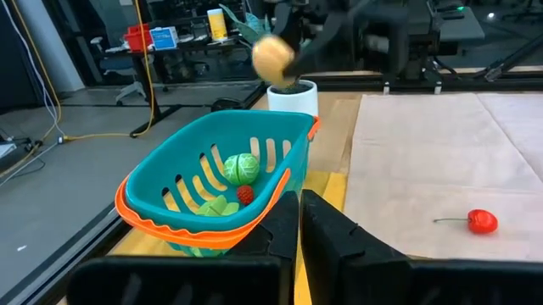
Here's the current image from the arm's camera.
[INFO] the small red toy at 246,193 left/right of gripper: left
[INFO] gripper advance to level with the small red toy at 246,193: 221 mm
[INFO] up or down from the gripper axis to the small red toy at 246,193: down
